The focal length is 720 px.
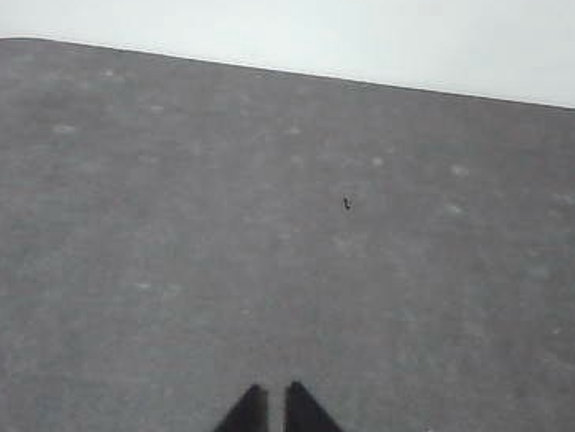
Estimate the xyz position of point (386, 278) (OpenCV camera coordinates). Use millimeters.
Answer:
(57, 36, 412)

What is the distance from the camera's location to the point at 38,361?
313mm

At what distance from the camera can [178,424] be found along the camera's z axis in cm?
29.2

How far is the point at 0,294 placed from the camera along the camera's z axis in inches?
13.82

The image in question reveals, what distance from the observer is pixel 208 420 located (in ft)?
0.971

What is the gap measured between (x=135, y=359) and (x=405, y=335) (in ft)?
0.445

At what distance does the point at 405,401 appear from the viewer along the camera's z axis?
1.057ft

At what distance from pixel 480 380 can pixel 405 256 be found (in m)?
0.110

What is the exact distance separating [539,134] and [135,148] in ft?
1.197

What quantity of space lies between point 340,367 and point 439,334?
0.207 feet

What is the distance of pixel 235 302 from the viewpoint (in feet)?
1.220

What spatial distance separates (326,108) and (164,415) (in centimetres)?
40.3

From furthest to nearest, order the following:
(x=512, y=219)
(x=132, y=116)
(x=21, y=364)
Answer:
(x=132, y=116) > (x=512, y=219) > (x=21, y=364)

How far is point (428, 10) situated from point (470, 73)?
79mm

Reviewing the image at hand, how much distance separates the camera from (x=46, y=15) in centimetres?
70.4

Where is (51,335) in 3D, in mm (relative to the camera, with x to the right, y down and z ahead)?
(-108, 55, 330)

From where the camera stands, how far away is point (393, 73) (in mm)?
726

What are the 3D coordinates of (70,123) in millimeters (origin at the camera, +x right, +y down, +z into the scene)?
(-164, -70, 545)

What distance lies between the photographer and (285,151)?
552mm

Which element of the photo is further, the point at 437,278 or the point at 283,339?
the point at 437,278

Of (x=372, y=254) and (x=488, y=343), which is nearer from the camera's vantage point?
(x=488, y=343)

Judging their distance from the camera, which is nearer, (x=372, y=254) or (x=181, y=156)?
(x=372, y=254)

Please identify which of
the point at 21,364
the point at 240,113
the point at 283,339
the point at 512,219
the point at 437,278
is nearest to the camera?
the point at 21,364
